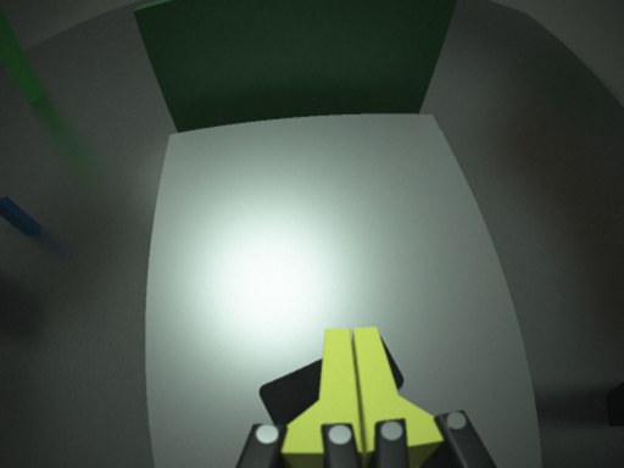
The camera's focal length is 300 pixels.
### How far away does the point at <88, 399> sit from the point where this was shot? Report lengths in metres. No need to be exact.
approx. 0.82 metres

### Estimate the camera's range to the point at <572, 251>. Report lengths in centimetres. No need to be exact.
approx. 117 centimetres

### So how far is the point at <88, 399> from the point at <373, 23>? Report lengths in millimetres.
approx. 1462 millimetres

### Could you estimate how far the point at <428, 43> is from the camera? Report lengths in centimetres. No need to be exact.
approx. 45 centimetres

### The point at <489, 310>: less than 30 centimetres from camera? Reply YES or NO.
NO

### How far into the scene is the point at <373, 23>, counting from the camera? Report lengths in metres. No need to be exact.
approx. 0.42 metres

